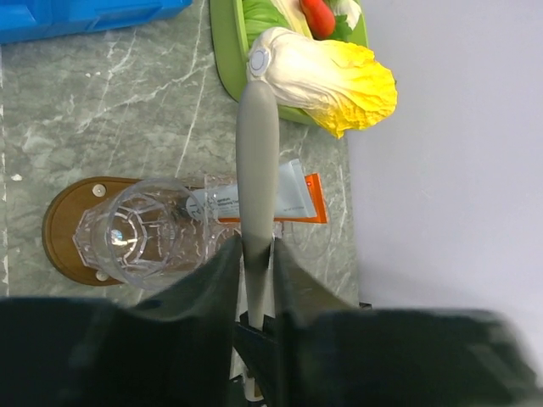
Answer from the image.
**Question:** Relative to the gripper, is the blue plastic bin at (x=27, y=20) on the left?
(a) No (b) Yes
**Answer:** b

**Question:** How far should I advance the hand so its fingertips are level with the blue plastic bin?
(a) 0.18 meters (b) 0.06 meters (c) 0.11 meters (d) 0.30 meters
**Answer:** a

**Question:** The white tube, left or right of the fingertips, and how much?
(a) 0.02 meters left (b) 0.02 meters right
**Answer:** b

**Question:** What's the fingertip-to-target distance if the target is the grey handle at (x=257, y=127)?
(a) 0.02 meters (b) 0.06 meters (c) 0.03 meters (d) 0.11 meters
**Answer:** b

**Question:** Forward distance along the tool axis, fingertips to the white tube?
(a) 0.10 meters (b) 0.19 meters
**Answer:** a

